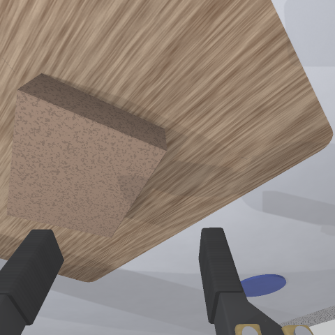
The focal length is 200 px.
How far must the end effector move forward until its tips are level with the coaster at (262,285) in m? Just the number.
0.158
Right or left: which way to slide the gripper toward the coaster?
right
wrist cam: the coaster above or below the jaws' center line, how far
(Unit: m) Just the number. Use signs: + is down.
+0.299
